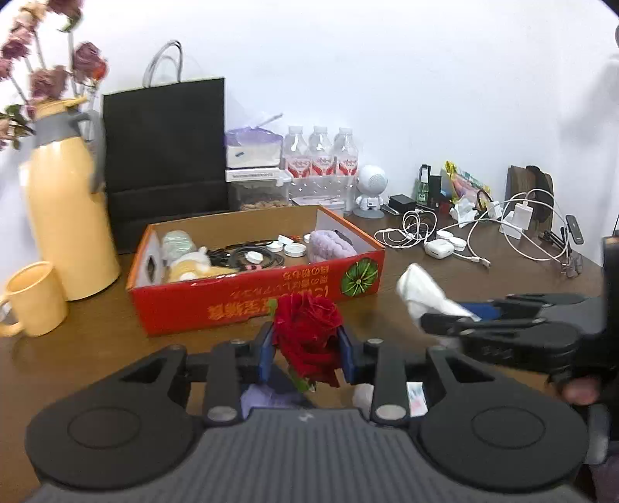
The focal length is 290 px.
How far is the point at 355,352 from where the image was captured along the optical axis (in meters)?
0.108

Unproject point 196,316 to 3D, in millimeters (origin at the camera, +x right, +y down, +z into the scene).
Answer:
(-129, 68, 315)

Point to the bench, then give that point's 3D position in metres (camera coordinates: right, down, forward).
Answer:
(97, 341), at (-0.268, 0.105, 0.286)

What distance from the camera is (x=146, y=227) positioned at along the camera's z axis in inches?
19.77

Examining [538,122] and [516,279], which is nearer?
[516,279]

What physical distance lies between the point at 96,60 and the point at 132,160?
0.211 meters

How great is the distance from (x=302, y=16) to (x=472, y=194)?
0.692m

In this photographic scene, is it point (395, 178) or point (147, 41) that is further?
point (395, 178)

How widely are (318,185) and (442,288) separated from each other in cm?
37.4

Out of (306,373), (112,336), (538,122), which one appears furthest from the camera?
(538,122)

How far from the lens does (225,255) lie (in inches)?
18.57

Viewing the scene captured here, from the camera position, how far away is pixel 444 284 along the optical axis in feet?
1.428

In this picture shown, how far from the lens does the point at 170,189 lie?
494 millimetres

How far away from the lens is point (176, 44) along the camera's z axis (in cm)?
43.1

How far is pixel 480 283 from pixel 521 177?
85.7 cm

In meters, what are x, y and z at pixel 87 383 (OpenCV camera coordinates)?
(-0.242, 0.137, 0.227)

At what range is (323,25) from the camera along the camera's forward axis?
52.4cm

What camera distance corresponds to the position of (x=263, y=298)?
33.9cm
